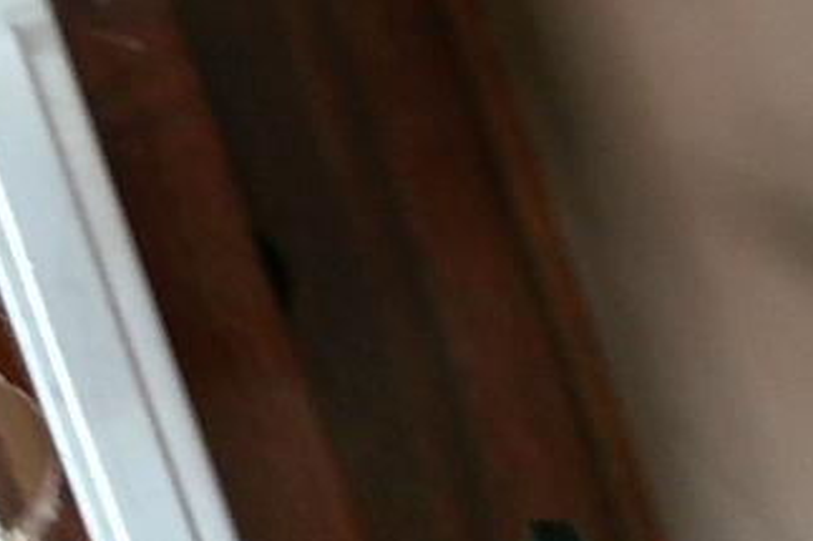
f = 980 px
Input: Is the gripper pointing at the handle near (94, 386) tightly enough, meaning within 1.7 centimetres?
1) No
2) Yes
Output: 1
Input: How far does the TCP still need to travel forward to reach the level of the handle near (94, 386)?
1) 1.1 centimetres
2) 9.4 centimetres
3) 2.2 centimetres
4) 4.6 centimetres
Output: 4
